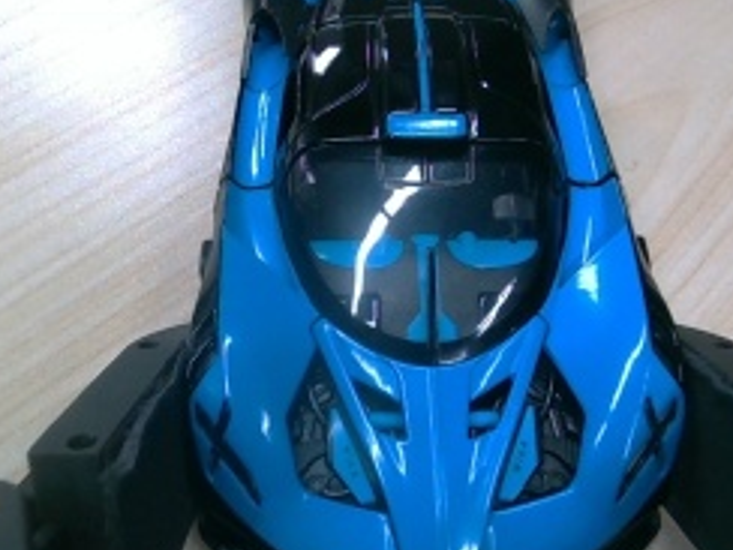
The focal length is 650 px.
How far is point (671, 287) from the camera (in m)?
0.121
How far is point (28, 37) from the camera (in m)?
0.158
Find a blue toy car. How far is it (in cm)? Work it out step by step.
Position in the image: (434, 374)
Endpoints: (199, 302), (662, 302)
Span in the image = 662 − 199 = 463 px
True span ≈ 5.9 cm
Depth = focal length × true span ÷ span in the image = 650 × 5.9 ÷ 463 = 8.3 cm
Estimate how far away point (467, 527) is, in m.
0.073
